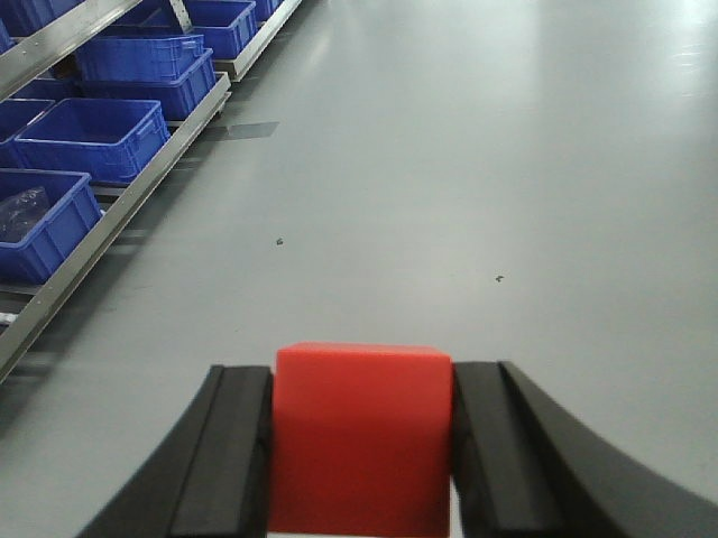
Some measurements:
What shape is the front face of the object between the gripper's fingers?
Roughly square
Could you figure out which of the surface at [206, 490] and the surface at [154, 318] is farther away?
surface at [154, 318]
For this image, is the red cube located at [361, 437] less than 22 centimetres away from the camera? Reply YES or NO.
YES.
Please determine how far apart the surface at [530, 157] and the red cube located at [361, 437] are. I need it in cm. Digits only.
187
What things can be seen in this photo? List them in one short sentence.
There are blue plastic bins on a metal rack, a grey floor, and a red block-like object between dark gripper fingers.
What's the range from the camera to the surface at [53, 345] (cm)? Digits only.
175
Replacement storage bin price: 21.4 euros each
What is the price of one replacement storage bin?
21.4 euros
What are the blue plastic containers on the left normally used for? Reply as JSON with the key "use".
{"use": "storing and carrying items"}
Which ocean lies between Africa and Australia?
The Indian Ocean lies between Africa and Australia.
